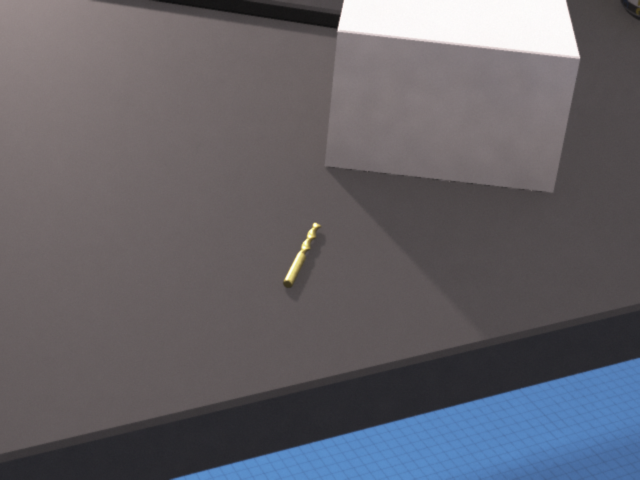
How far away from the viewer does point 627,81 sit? 0.743 m
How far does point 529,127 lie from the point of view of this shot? 0.592 m
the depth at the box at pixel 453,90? 0.586 m
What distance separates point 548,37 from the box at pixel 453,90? 0.052 m
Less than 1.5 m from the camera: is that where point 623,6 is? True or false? True
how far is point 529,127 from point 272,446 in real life 0.215 m
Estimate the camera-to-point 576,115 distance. 0.693 m
